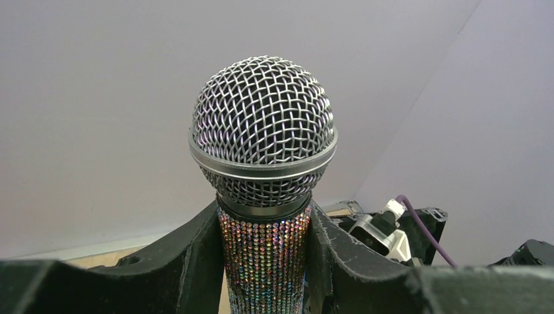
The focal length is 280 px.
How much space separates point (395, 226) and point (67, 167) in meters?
0.443

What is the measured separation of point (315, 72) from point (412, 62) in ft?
0.855

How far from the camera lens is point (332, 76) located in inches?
21.15

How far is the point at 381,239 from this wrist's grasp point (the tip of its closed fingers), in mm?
166

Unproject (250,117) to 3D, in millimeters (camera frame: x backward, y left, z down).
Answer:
(-79, 9, -12)

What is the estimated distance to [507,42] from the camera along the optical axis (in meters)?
0.547

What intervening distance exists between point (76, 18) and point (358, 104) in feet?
1.692

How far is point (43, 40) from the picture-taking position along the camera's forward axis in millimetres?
301

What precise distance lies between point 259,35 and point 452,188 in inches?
21.68

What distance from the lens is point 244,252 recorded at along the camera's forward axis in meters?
0.107

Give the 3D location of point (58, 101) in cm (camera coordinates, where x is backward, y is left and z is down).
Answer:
(-34.3, 27.5, -7.2)

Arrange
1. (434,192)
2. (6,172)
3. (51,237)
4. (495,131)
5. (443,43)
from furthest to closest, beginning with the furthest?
1. (434,192)
2. (443,43)
3. (495,131)
4. (51,237)
5. (6,172)

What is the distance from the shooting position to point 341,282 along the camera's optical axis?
66mm

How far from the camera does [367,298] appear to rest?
0.049m

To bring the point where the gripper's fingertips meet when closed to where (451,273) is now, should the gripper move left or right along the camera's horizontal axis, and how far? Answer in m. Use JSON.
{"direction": "right", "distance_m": 0.028}

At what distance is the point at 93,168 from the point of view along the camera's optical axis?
42.1 cm

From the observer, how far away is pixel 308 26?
17.37 inches

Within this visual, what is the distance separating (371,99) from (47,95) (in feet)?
1.896

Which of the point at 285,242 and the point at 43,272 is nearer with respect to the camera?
the point at 43,272

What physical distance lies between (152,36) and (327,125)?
0.343 m

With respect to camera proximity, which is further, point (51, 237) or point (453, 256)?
point (453, 256)

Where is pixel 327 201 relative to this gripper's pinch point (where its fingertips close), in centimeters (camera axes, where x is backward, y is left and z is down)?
(-69.4, -14.7, 10.3)

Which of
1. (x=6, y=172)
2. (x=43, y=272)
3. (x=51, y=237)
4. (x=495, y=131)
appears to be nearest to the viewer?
(x=43, y=272)

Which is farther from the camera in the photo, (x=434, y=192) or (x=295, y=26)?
(x=434, y=192)

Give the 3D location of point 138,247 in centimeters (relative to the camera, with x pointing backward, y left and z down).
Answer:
(-48.5, 24.8, 15.3)

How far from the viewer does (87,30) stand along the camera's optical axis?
0.313 meters

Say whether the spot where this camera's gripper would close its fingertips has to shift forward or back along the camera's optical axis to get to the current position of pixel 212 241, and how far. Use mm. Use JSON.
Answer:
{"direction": "back", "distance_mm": 37}
